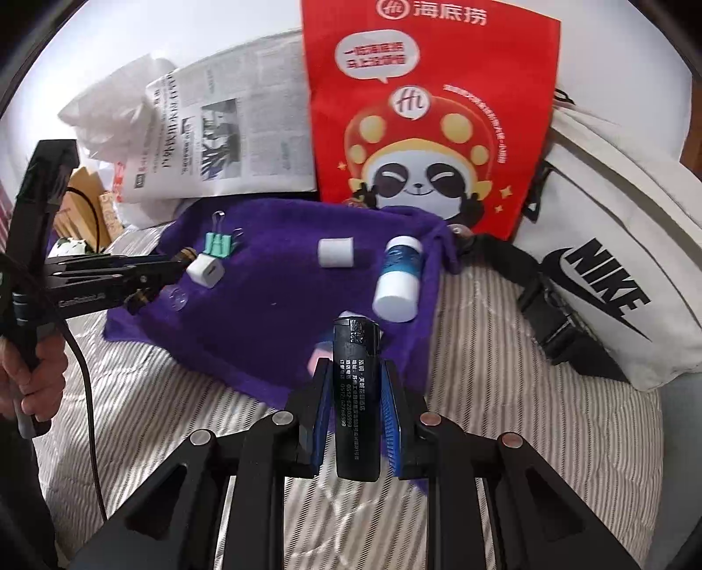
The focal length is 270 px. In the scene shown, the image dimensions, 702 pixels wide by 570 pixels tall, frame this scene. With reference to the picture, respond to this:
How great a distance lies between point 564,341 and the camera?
18.0cm

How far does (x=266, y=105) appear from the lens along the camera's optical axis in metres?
0.23

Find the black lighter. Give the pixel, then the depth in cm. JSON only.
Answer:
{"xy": [356, 395], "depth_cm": 10.9}

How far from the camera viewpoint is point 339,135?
237 millimetres

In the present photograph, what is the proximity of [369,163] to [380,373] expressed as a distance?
21.6cm

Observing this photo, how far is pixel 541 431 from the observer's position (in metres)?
0.16

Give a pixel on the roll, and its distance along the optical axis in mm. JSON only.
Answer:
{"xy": [336, 252], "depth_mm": 253}

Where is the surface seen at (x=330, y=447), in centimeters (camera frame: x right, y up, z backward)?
(-1.8, -10.4, -16.7)

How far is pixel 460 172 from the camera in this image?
225 mm

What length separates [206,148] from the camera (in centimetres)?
26.6

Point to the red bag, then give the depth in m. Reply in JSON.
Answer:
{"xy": [430, 110], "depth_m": 0.191}

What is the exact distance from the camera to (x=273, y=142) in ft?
0.85

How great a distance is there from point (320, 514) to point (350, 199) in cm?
29.7

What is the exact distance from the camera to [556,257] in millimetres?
213

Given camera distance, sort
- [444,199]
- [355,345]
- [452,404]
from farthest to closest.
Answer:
[444,199] → [452,404] → [355,345]

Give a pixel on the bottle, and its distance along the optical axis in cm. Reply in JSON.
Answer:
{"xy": [398, 281], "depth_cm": 21.1}

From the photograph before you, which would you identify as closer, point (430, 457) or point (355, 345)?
point (430, 457)

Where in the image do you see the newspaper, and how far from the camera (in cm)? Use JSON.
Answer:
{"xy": [237, 140], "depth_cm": 26.3}

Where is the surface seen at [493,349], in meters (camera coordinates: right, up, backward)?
(0.121, -0.045, -0.212)

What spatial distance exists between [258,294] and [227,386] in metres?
0.10

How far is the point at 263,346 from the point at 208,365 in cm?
5.4

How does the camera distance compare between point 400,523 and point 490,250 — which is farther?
point 490,250
